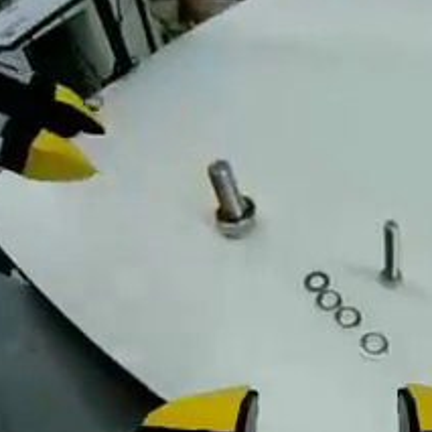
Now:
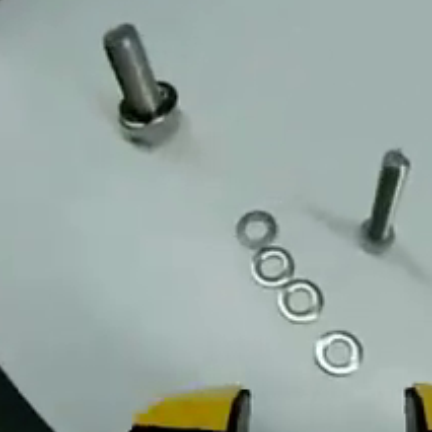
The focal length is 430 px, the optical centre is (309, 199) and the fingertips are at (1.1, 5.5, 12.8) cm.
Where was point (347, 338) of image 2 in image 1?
[379, 337]
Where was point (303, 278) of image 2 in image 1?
[348, 306]
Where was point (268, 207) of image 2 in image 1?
[323, 268]
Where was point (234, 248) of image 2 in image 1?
[302, 295]
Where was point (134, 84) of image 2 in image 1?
[228, 199]
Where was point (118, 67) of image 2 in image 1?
[218, 189]
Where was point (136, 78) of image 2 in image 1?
[229, 195]
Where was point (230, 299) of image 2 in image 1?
[303, 323]
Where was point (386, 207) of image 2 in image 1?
[392, 258]
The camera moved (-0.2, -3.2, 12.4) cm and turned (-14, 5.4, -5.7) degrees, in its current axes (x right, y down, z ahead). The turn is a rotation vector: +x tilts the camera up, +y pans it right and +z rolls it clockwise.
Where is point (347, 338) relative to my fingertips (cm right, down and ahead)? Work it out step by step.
In image 1: (379, 337)
Lens distortion: small
Without the rotation = (379, 337) rotated by (14, -5.4, 5.7) degrees = (327, 231)
Parallax in y = 231 - 338 = -107 px
Pixels from centre = 231 - 199 = 32 px
Depth = (focal length · move down - pixels from centre · move ahead) / parallax = (430 · (-3.2) - 32 · 12.4) / (-107) = (-1376 - 396.8) / (-107) = -1772.8 / (-107) = 16.6 cm
Right of the camera ≈ 1.5 cm
Down from the camera ≈ 5.6 cm
Offset = (right, down, depth) - fingertips = (1.5, 5.6, 16.6) - (1.1, 5.5, 12.8) = (0.4, 0.1, 3.8) cm
Is that point where the fingertips would close? no
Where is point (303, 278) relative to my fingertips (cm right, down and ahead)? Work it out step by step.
In image 1: (348, 306)
Lens distortion: small
Without the rotation = (348, 306) rotated by (14, -5.4, 5.7) degrees = (301, 200)
Parallax in y = 200 - 278 = -78 px
Pixels from centre = 200 - 199 = 1 px
Depth = (focal length · move down - pixels from centre · move ahead) / parallax = (430 · (-3.2) - 1 · 12.4) / (-78) = (-1376 - 12.4) / (-78) = -1388.4 / (-78) = 17.8 cm
Right of the camera = (x - centre x) · depth / focal length = (303 - 309) · 17.8 / 430 = -0.2 cm
Down from the camera = (y - centre y) · depth / focal length = (278 - 199) · 17.8 / 430 = 3.3 cm
Offset = (right, down, depth) - fingertips = (-0.2, 3.3, 17.8) - (1.1, 5.5, 12.8) = (-1.3, -2.2, 5.0) cm
Is that point where the fingertips would close? no
